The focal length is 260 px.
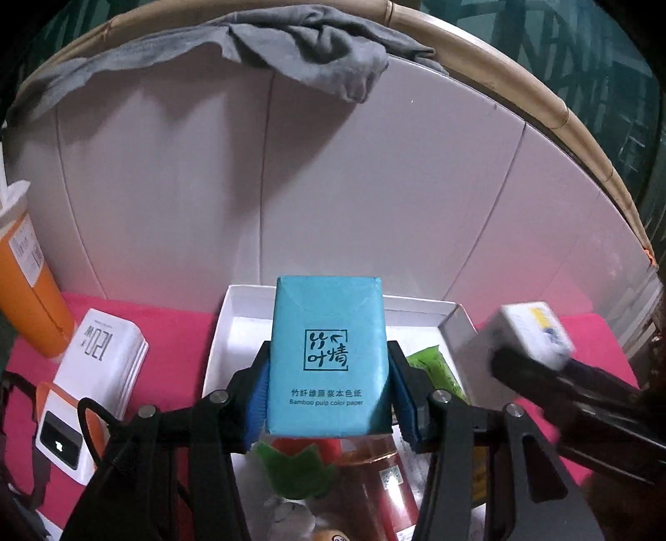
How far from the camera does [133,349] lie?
0.532ft

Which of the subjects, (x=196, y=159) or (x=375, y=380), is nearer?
(x=375, y=380)

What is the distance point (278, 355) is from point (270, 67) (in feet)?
0.52

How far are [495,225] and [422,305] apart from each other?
11.5cm

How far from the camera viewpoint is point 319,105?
0.434 feet

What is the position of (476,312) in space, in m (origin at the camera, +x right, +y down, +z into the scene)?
(0.190, 0.041, 0.294)

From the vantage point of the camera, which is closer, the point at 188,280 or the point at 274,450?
the point at 274,450

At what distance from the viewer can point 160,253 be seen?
0.19 metres

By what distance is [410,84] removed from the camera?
124mm

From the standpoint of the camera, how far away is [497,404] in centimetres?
11.1

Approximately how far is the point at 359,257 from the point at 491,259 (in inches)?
5.77

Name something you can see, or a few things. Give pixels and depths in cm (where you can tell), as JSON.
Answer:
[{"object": "grey cloth", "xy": [312, 54]}, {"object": "orange cup", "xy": [29, 299]}, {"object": "turquoise tissue pack", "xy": [328, 358], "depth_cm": 10.0}, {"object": "white power bank", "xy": [104, 353]}, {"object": "green packet", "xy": [437, 366], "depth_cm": 21.0}, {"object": "white folding board", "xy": [291, 187], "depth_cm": 16.9}]

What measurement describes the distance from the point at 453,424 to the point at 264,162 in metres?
0.17

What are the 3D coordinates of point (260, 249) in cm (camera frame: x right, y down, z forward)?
(-5.7, -2.6, 20.2)

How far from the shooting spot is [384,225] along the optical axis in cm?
19.8

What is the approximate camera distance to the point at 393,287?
0.25m

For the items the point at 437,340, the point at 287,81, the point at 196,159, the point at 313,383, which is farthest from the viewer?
the point at 437,340

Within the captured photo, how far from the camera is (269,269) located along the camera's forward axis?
0.711 feet
